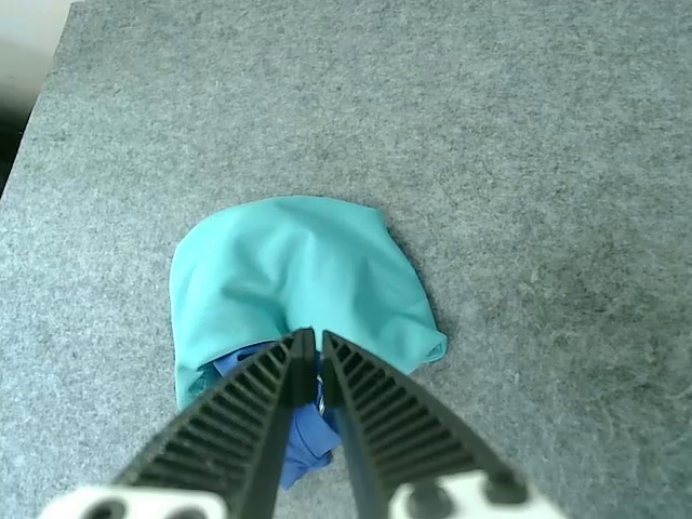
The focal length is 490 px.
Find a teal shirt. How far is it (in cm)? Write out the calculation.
Position in the image: (273, 267)
Edges: (171, 311), (415, 274)
Span in pixels = √((415 - 171)² + (311 - 274)²) = 247 px
Actual span ≈ 15.9 cm
Distance from the camera = focal length × actual span / span in pixels = 490 × 15.9 / 247 = 31.5 cm
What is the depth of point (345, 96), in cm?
40.8
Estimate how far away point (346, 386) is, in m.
0.108
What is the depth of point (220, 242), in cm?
30.4
